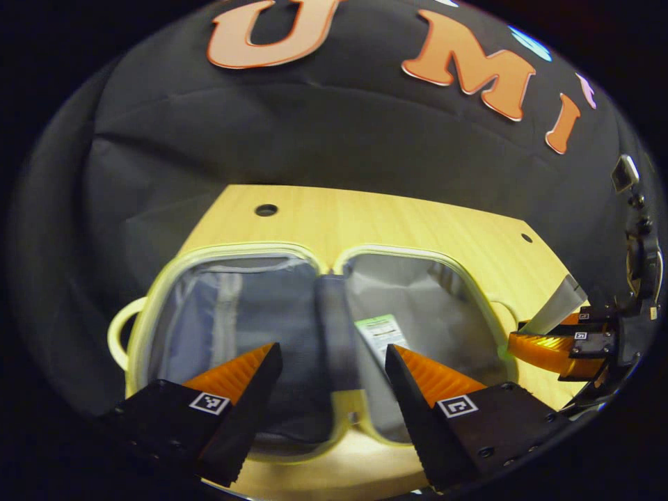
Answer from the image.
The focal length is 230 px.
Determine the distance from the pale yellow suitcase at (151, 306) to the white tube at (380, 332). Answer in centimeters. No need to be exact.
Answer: About 30 centimeters
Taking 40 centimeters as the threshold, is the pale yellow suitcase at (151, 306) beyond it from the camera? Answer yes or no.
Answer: No
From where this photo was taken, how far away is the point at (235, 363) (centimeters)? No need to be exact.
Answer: About 10 centimeters
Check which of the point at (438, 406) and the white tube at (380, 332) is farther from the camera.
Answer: The white tube at (380, 332)
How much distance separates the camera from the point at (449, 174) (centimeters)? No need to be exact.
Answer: About 55 centimeters
